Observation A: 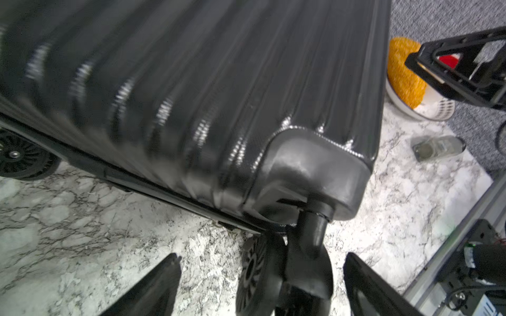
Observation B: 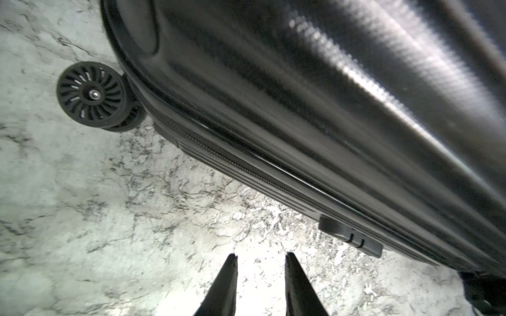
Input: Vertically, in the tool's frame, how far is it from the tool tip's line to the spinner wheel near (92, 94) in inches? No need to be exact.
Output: 3 inches up.
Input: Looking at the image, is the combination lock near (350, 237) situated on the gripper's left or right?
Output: Right.
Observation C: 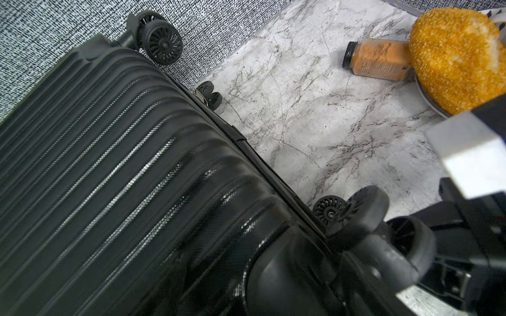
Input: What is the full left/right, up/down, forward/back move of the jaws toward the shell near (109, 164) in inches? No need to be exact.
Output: 4 inches left, 1 inch up, 2 inches forward.
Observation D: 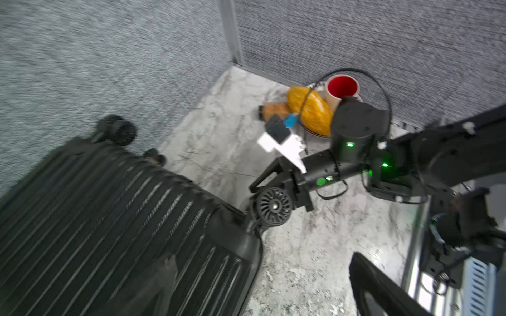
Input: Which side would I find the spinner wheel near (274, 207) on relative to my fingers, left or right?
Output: Right.
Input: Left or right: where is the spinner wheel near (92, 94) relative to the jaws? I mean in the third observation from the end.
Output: Left.
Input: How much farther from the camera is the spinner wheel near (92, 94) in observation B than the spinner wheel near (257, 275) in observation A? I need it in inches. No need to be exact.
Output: 2 inches.
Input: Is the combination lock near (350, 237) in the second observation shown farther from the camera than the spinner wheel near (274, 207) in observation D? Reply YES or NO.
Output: NO.
